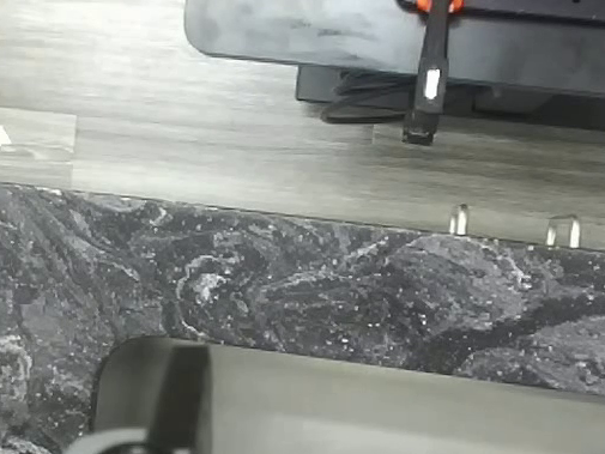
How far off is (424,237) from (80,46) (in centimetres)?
104.8

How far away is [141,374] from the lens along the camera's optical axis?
58.1 cm

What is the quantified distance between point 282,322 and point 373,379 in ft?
0.507

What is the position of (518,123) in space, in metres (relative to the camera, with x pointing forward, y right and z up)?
(1.334, 0.323, 0.154)

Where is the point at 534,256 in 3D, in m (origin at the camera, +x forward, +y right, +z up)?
(0.527, 0.139, -0.018)

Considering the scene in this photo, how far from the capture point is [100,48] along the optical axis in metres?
1.436

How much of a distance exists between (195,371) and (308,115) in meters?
1.255

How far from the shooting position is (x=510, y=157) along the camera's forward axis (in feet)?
4.377

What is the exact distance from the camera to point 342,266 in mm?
541

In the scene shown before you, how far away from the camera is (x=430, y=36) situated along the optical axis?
54.8cm

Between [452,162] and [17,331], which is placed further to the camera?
[452,162]

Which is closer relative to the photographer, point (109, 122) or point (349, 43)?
point (349, 43)

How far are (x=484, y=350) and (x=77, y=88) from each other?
1.070m

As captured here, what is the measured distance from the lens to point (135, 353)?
0.570 m

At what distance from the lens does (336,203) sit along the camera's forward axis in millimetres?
1371

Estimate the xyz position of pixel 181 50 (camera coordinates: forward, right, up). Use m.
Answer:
(1.415, -0.193, 0.280)

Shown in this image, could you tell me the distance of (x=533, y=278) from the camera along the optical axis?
0.527 m

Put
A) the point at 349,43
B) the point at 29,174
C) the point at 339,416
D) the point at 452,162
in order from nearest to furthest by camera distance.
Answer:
the point at 349,43 < the point at 339,416 < the point at 452,162 < the point at 29,174

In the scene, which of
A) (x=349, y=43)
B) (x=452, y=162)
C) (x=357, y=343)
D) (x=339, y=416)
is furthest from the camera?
(x=452, y=162)

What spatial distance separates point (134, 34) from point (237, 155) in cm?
25.9

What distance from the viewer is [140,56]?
1.425 m

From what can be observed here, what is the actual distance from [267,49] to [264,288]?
0.532 feet
